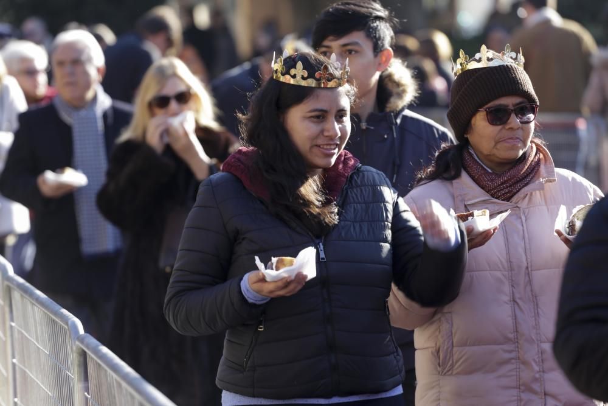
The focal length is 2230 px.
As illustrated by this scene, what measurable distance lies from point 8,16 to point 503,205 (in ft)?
133

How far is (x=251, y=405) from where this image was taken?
7047mm

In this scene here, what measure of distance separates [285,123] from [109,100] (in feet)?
23.4

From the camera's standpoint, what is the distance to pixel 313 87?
7.36 metres

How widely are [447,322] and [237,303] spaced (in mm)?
1028

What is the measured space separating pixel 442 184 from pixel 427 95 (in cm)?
1797

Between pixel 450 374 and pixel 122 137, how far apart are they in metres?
5.08

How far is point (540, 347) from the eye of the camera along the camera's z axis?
7.35 m

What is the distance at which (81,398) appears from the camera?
260 inches

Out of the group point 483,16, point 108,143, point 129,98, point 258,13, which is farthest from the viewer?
point 483,16

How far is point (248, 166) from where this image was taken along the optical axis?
7.33 m

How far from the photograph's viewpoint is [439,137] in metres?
9.80

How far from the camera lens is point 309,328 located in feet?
22.8

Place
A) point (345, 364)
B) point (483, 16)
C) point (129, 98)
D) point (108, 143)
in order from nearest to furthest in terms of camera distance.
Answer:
point (345, 364)
point (108, 143)
point (129, 98)
point (483, 16)

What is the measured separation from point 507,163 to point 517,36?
16.2 meters

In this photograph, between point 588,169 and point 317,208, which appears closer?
point 317,208

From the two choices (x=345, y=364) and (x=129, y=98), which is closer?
(x=345, y=364)

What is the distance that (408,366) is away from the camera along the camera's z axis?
9.30 metres

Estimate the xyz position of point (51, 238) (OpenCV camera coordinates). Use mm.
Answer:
(-1531, 214, 13570)

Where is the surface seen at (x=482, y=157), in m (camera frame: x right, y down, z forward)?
(0.64, -0.16, 7.96)

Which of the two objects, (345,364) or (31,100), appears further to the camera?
(31,100)

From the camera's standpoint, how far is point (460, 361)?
7461 mm

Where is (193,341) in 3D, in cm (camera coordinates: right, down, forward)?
(-61, 77, 1240)
